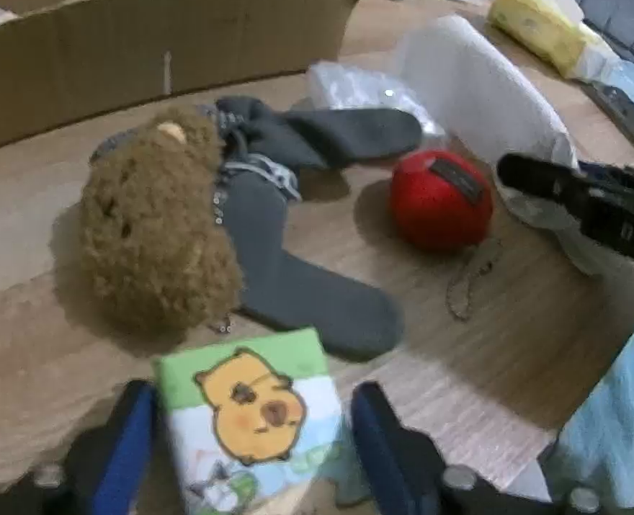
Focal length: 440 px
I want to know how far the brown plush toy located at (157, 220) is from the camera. Around 12.0 cm.
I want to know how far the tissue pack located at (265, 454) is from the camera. Around 9.9 cm.
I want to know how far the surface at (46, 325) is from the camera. Around 13.0 cm.
